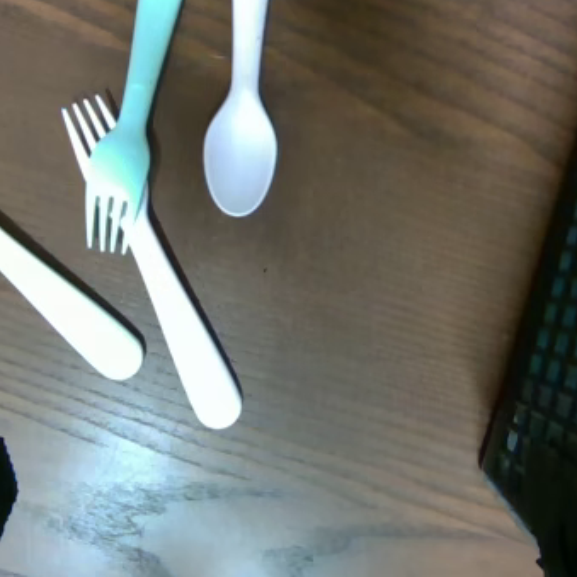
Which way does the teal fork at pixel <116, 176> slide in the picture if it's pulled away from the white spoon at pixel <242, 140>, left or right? left
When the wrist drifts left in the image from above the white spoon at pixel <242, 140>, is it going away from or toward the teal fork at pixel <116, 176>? toward
